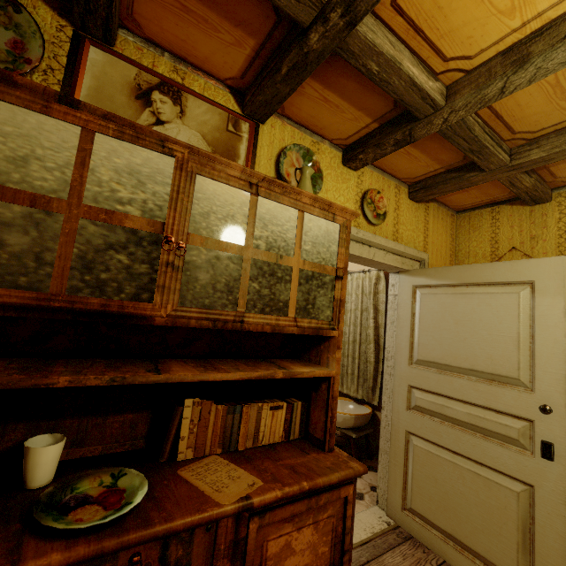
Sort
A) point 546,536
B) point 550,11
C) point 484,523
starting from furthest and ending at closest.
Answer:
1. point 484,523
2. point 546,536
3. point 550,11

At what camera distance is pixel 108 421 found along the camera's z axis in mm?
1203

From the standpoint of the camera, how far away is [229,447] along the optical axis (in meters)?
1.31

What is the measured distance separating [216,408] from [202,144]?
138cm

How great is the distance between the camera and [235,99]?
67.5 inches

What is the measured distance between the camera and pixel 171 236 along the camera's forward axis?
971 mm

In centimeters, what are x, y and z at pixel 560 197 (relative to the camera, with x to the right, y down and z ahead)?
(235, -72, 240)

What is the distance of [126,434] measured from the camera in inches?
48.8

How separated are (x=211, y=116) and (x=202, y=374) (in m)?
1.41

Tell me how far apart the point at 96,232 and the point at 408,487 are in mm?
2778

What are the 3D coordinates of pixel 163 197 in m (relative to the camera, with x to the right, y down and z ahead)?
(-0.41, -0.29, 0.97)

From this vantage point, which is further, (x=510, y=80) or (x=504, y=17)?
(x=510, y=80)

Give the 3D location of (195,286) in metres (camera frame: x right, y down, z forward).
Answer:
(-0.33, 0.01, 1.08)

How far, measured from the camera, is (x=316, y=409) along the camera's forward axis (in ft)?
4.98

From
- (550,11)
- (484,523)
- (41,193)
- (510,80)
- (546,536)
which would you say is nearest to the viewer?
(41,193)

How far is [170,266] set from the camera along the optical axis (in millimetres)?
966

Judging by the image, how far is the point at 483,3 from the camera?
1.14 meters

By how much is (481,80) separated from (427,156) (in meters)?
0.81

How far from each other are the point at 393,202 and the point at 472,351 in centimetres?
135

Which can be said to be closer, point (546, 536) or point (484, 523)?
point (546, 536)

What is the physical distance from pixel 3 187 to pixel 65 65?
2.89ft

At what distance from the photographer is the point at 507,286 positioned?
192 cm

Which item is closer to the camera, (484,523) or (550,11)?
(550,11)
